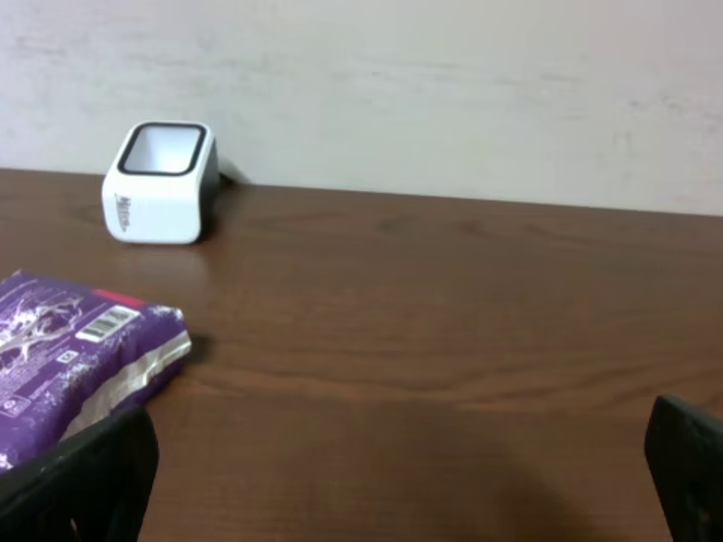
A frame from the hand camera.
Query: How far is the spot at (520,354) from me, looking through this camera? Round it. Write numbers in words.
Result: Thirty-six centimetres.
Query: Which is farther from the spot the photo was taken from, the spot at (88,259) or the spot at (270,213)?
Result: The spot at (270,213).
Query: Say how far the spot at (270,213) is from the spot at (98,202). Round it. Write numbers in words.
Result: Nineteen centimetres.
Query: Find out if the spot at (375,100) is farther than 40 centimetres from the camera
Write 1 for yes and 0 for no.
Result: 1
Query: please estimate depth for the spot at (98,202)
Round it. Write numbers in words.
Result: Fifty-six centimetres.
